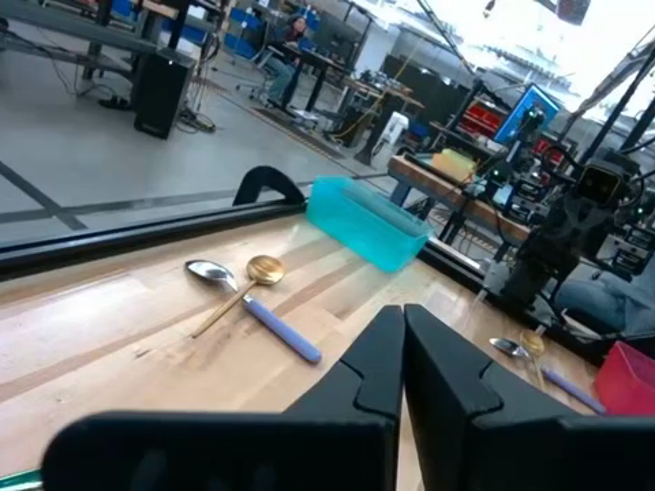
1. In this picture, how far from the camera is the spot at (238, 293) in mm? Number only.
431
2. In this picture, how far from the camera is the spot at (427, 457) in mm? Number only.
78
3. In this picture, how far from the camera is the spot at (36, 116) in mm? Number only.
2811
